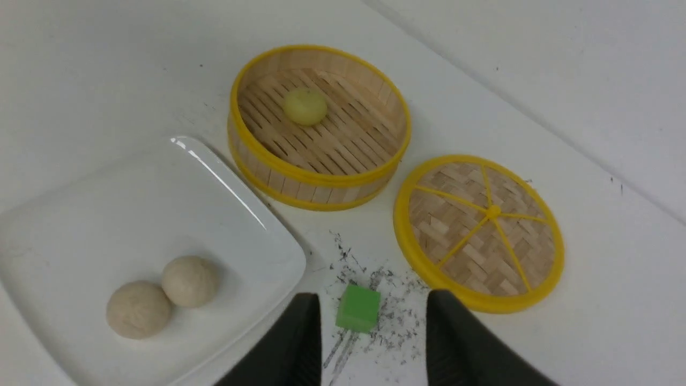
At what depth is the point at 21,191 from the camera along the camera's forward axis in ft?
1.666

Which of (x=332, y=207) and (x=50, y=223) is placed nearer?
(x=50, y=223)

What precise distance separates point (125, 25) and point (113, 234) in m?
0.349

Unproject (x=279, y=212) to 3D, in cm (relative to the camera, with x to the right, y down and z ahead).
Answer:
(-8.8, 1.2, 57.2)

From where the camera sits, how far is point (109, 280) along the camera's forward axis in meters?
0.472

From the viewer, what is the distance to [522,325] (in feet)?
1.852

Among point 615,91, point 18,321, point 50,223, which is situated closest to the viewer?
point 18,321

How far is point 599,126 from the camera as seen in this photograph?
2.396 ft

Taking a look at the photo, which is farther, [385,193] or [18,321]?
[385,193]

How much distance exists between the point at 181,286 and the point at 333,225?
19.5cm

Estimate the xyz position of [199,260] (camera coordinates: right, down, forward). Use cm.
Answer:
(-14.8, 5.6, 46.7)

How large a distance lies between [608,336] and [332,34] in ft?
1.929

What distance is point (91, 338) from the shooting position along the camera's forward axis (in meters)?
0.438

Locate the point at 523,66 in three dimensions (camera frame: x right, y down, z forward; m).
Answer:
(0.261, -0.208, 0.750)

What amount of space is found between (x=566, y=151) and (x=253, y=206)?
501 millimetres

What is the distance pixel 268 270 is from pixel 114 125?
0.266 m

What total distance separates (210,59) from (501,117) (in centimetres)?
45.2

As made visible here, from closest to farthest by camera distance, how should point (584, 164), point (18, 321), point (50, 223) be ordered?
point (18, 321) → point (50, 223) → point (584, 164)

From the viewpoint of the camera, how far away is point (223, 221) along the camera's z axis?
538mm

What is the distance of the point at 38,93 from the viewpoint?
58.5cm

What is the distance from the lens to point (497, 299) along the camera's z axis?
555 millimetres

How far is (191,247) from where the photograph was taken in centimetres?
51.2

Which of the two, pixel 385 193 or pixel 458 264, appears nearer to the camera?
pixel 458 264
